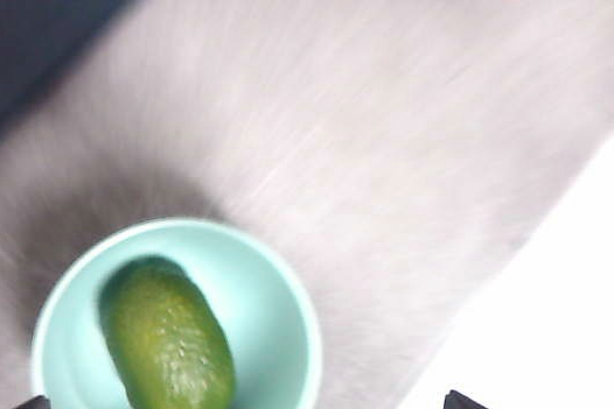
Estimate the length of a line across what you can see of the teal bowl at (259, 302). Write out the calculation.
Real size ≈ 12.4 cm
Opposite edges: (33, 362), (321, 362)
Size in the image = 321 − 33 = 288 px
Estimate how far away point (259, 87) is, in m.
0.286
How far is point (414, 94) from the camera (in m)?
0.308
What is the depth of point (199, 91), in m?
0.278
